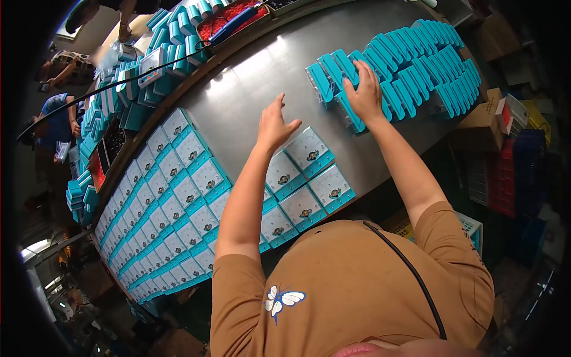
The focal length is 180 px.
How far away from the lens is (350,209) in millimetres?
592

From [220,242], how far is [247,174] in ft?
0.455

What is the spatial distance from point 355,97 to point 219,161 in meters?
0.436

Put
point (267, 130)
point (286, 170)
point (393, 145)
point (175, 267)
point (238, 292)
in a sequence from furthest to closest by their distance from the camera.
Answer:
point (175, 267) → point (286, 170) → point (267, 130) → point (393, 145) → point (238, 292)

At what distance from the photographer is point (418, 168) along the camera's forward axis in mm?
289

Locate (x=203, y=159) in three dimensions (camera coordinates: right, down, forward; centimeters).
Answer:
(-28.6, -8.0, 53.4)

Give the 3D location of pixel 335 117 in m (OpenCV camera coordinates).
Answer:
(0.135, -0.208, 0.536)

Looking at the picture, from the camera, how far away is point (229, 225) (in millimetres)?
309

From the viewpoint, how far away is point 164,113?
1.687 feet

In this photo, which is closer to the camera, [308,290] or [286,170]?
[308,290]

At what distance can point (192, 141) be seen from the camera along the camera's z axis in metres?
0.519

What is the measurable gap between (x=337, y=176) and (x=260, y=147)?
0.250 m

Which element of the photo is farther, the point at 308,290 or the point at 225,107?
the point at 225,107

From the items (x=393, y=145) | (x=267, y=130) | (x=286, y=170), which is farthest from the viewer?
(x=286, y=170)

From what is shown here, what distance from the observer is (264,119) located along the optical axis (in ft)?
1.280

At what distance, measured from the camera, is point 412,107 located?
1.322ft

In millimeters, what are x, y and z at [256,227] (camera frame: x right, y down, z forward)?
(-70, 83, 340)

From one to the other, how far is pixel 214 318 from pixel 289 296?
0.116 meters

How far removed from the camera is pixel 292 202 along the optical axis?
20.91 inches

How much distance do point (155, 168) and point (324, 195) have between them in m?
0.617

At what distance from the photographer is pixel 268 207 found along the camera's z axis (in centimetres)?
54.0

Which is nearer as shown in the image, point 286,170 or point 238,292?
point 238,292

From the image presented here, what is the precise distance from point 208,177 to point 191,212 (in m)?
0.149
